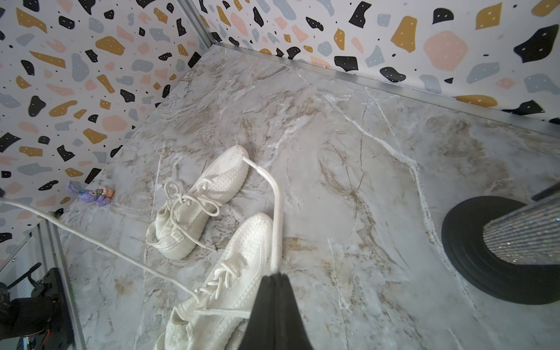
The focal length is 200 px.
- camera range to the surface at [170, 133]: 554 millimeters
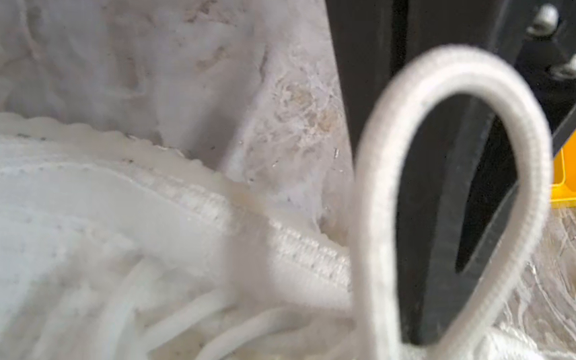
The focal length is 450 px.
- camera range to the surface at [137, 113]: 173 millimeters
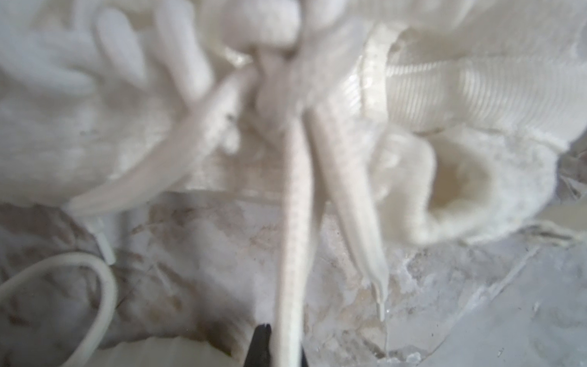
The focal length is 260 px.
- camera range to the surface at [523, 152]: 66 millimeters
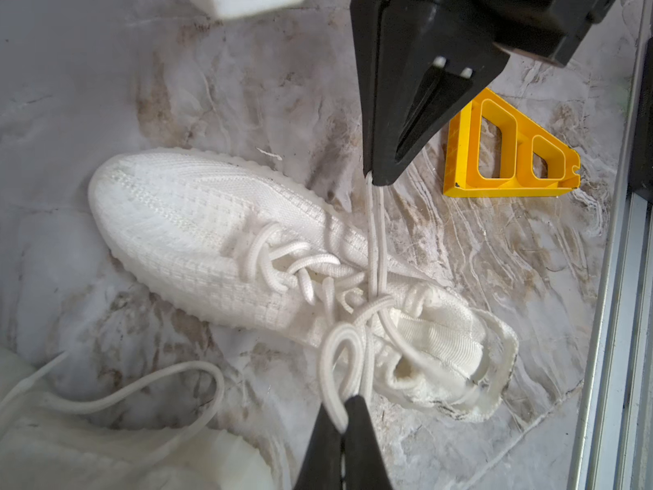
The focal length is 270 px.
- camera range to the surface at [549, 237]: 235 millimeters
